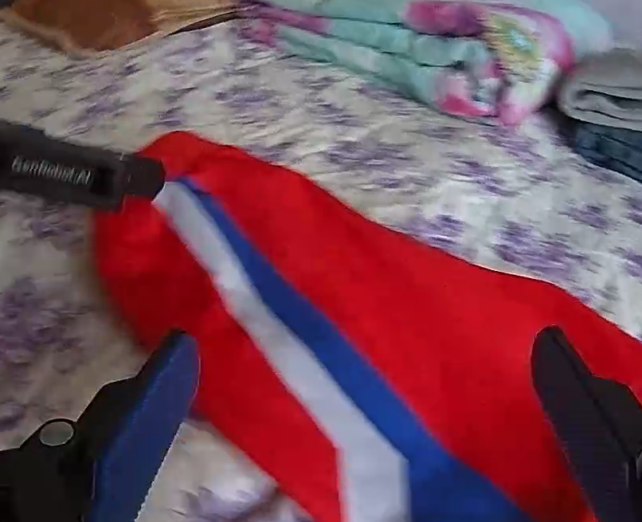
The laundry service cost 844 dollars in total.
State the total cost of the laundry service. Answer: 844 dollars
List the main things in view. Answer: Red striped cloth, floral bedding, folded fabrics, gripper parts
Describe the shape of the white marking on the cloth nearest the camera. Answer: A long band with a bend
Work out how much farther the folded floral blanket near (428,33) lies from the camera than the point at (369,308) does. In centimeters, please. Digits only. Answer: 24.5
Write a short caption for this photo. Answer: Gripper over a red striped cloth on floral bedding
